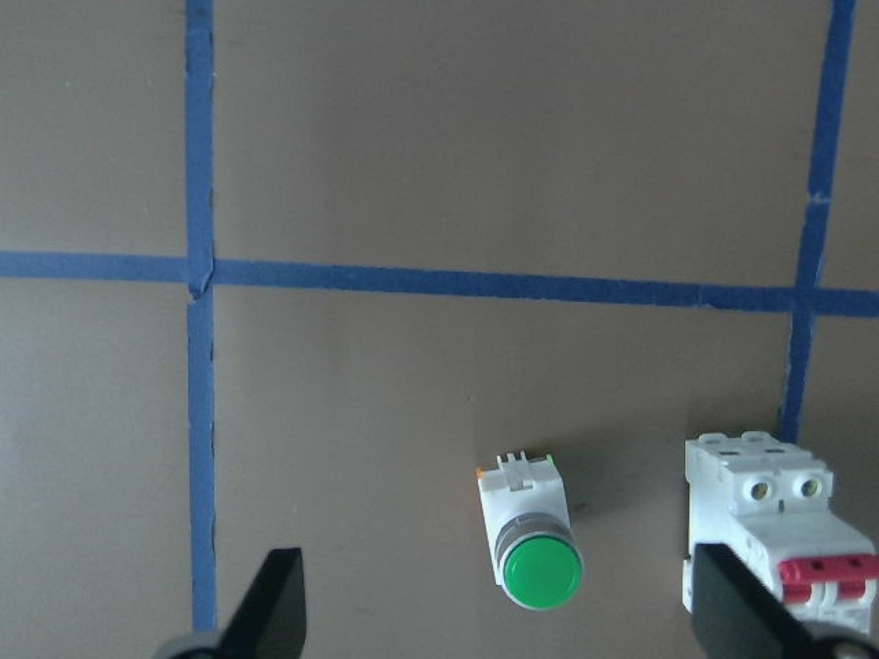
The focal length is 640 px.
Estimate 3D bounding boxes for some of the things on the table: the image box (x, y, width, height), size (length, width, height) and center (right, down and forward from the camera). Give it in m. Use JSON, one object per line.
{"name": "white circuit breaker", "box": [477, 452, 105, 159], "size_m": [0.032, 0.029, 0.061], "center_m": [0.031, 0.068, 0.228]}

